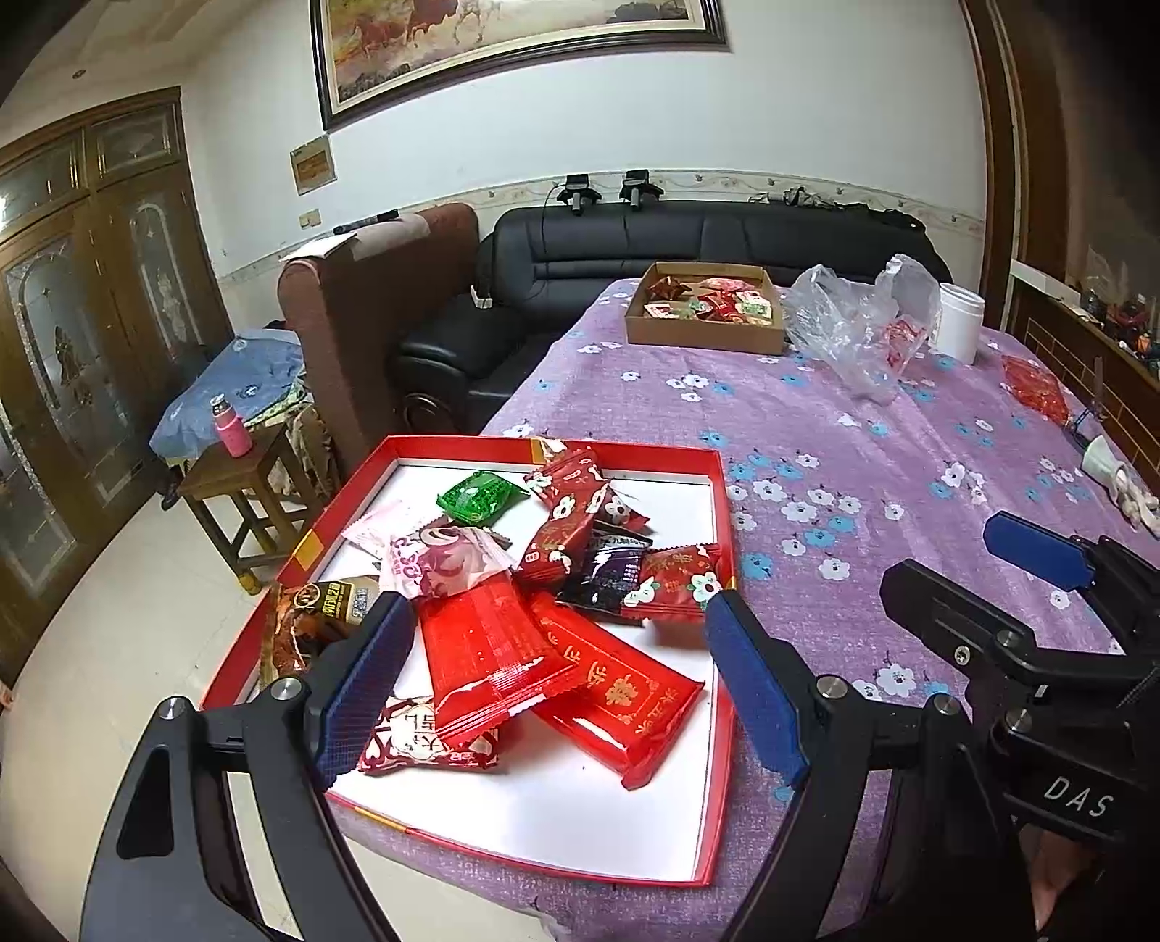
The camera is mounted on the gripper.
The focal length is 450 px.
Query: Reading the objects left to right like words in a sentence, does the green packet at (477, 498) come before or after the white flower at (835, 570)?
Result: Before.
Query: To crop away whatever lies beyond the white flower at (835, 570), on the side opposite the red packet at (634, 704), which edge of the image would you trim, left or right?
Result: Right.
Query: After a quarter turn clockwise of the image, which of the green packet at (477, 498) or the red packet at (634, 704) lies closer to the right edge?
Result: The green packet.
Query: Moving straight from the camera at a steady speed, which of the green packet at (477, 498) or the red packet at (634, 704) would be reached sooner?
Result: The red packet.
